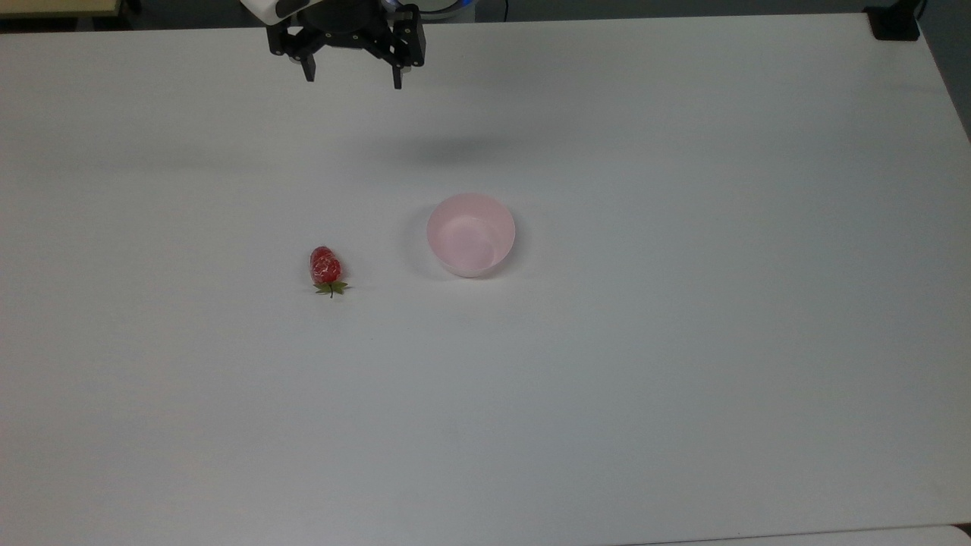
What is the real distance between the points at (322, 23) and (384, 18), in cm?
6.5
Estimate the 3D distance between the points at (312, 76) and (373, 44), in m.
0.101
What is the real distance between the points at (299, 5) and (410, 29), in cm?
12.1
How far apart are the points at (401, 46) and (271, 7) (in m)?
0.181
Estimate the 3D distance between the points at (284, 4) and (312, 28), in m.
0.115
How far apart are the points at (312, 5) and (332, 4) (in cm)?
1.8
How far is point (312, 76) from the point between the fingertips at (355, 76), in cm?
4.5
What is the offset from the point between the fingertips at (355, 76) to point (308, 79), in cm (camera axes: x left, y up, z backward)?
4.7, -0.6, 1.1
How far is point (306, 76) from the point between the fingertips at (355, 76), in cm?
5.0
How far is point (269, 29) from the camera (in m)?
0.637
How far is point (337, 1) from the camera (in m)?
0.563
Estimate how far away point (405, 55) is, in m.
0.674
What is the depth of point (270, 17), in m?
0.524
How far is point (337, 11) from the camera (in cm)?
57.5
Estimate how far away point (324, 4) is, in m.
0.566
